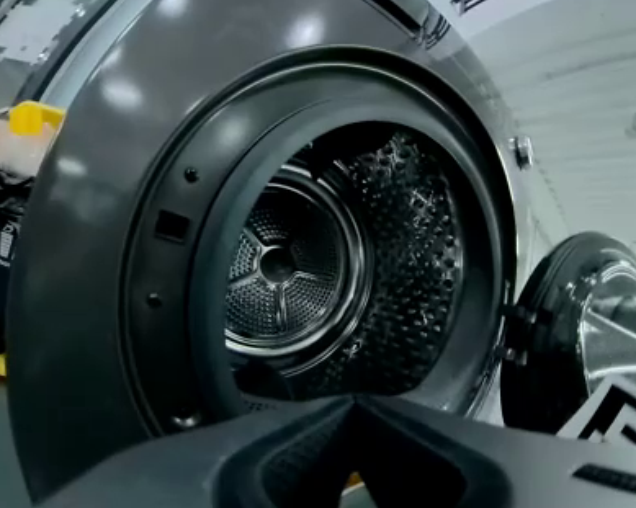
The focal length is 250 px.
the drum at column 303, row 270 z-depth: 0.68m.
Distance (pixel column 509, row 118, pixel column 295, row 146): 0.39m.
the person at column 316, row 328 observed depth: Person not found.
